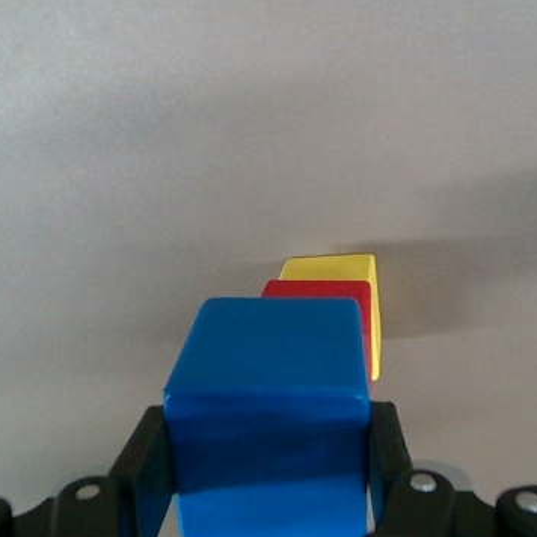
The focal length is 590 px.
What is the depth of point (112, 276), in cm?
34.9
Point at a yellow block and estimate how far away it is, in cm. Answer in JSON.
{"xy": [335, 267], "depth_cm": 30.9}
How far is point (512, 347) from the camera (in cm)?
33.0
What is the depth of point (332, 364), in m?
0.150
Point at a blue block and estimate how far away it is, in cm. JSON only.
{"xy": [270, 420], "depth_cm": 14.1}
